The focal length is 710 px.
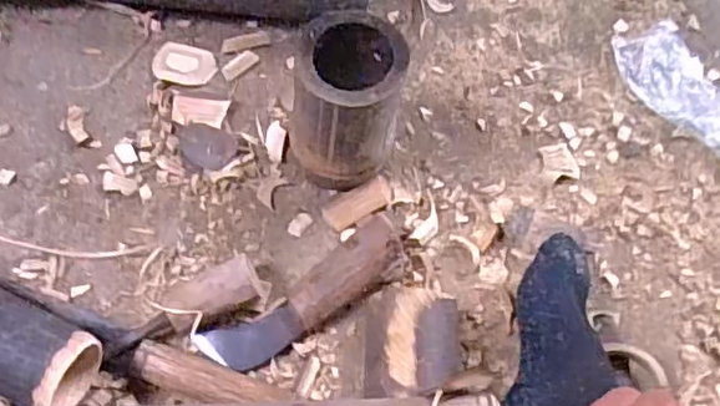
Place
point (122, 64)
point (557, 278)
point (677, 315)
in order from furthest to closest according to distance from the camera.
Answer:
point (122, 64) → point (677, 315) → point (557, 278)

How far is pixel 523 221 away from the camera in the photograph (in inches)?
25.82

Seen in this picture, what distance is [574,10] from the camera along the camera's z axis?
785mm

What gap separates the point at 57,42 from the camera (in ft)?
2.364

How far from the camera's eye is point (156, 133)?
684 mm

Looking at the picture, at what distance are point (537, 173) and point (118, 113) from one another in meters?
0.415

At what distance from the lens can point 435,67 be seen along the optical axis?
2.421 ft

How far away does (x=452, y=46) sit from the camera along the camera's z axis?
2.460ft

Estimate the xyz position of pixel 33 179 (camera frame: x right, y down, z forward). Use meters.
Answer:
(-0.305, -0.022, 0.660)

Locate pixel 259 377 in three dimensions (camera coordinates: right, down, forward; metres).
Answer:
(-0.086, 0.149, 0.603)

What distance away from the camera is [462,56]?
74.6cm

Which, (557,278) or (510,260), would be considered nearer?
(557,278)

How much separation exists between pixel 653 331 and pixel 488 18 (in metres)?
0.364

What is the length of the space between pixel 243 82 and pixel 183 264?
197 mm

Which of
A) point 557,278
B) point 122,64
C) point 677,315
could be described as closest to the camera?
point 557,278

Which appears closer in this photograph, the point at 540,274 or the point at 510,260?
the point at 540,274

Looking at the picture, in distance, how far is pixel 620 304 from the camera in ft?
2.134

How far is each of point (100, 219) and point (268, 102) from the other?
19.6 centimetres

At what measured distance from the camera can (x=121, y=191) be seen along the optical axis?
66.2 cm

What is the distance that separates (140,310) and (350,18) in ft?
1.021

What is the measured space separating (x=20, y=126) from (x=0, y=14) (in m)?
0.134

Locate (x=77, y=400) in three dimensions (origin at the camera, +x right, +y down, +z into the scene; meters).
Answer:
(-0.229, 0.160, 0.575)
